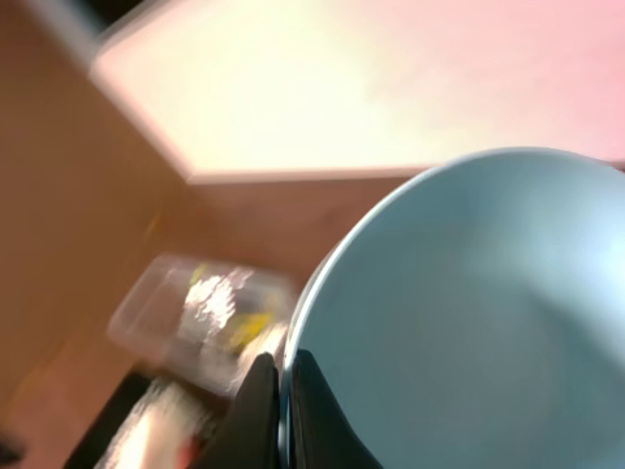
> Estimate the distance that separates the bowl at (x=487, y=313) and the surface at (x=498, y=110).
0.432 meters
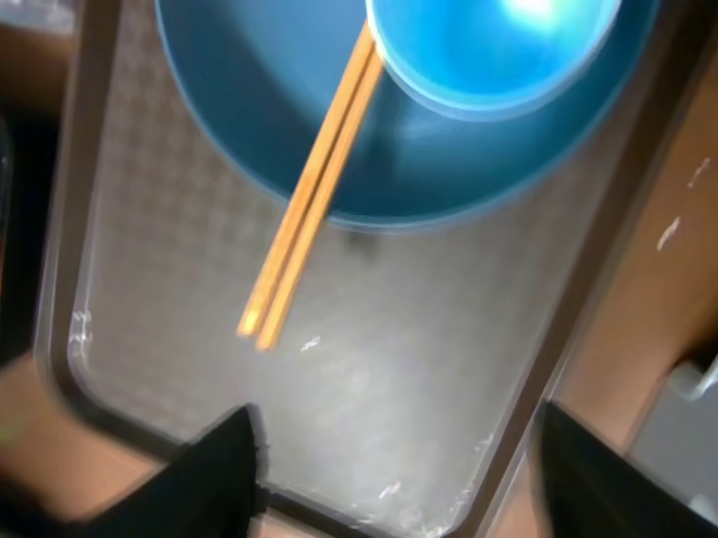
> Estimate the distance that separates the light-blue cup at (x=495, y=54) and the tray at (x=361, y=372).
0.179 meters
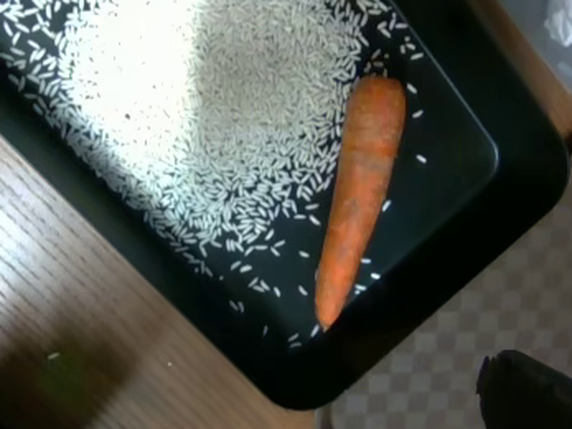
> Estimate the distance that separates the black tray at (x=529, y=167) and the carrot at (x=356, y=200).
0.095 meters
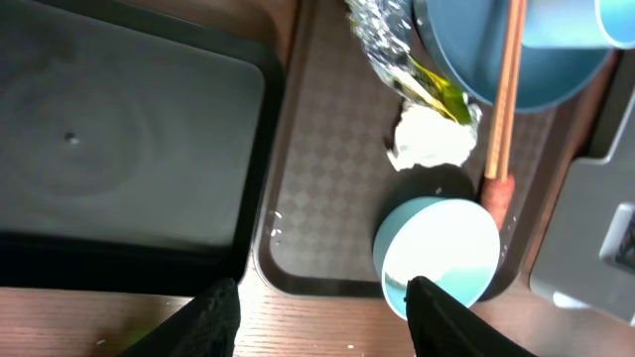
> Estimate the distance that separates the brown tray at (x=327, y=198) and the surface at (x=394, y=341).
0.192 meters
